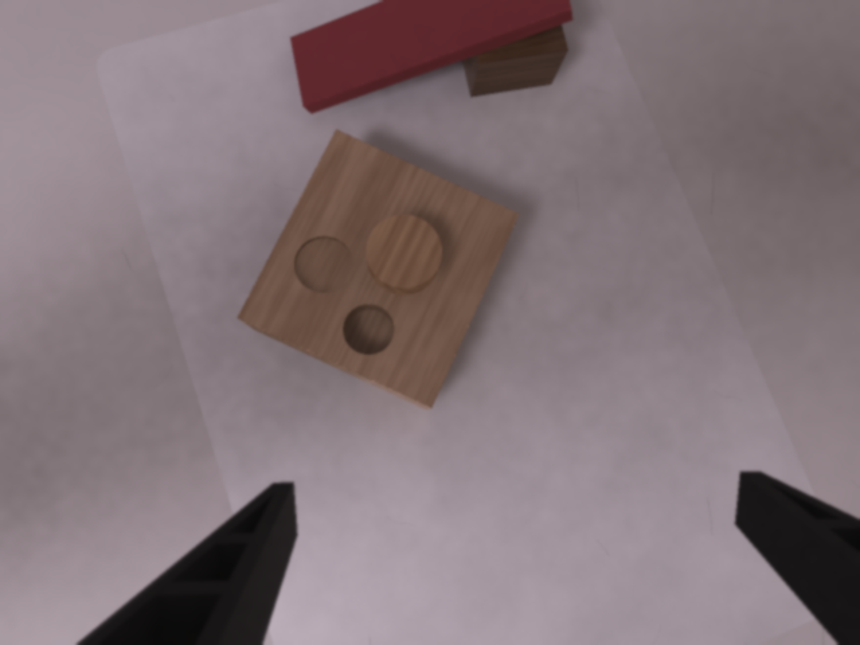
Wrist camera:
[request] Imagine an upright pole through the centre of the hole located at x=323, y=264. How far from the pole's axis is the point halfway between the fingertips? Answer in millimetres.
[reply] 139 mm
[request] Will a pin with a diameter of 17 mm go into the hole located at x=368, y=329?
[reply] Yep
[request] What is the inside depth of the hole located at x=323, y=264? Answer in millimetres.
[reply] 5 mm
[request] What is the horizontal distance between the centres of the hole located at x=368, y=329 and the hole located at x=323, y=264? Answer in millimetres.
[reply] 51 mm
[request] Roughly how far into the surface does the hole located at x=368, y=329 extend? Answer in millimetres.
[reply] 20 mm
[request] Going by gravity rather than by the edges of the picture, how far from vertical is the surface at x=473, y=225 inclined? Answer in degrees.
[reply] 90 degrees
